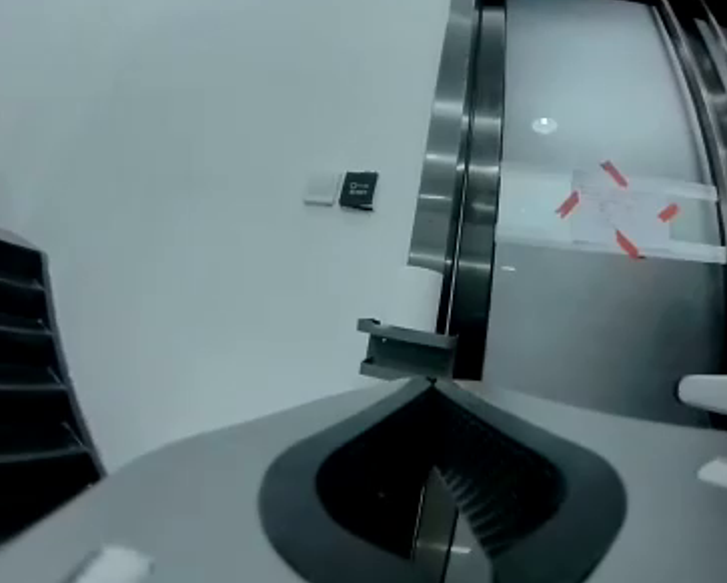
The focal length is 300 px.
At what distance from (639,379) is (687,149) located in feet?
2.410

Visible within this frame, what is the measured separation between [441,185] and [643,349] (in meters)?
0.678

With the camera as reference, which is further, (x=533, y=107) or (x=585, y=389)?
(x=533, y=107)

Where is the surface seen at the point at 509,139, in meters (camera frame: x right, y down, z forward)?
(0.426, -0.446, 0.744)

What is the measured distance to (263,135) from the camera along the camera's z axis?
82.1cm

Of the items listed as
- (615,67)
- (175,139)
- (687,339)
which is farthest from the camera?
(175,139)

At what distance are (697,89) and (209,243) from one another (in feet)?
5.488

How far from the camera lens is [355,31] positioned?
0.761 meters

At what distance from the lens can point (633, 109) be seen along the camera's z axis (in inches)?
23.45

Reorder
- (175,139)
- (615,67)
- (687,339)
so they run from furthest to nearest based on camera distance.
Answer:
(175,139) → (615,67) → (687,339)

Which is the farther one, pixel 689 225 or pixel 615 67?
pixel 615 67

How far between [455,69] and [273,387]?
2.941ft

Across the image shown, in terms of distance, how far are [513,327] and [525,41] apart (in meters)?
1.009

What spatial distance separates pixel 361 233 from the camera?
26.93 inches

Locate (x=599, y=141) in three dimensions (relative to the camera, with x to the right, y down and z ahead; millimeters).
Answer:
(691, -427, 641)

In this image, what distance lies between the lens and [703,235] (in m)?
0.515

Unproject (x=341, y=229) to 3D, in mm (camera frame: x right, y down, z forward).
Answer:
(-54, -143, 703)

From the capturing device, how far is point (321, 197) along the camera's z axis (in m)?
0.724

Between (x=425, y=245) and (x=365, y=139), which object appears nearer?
(x=425, y=245)

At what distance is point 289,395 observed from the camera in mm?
712

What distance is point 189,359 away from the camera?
2.728 feet

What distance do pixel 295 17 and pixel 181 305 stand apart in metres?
1.087

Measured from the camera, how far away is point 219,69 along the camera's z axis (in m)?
0.958
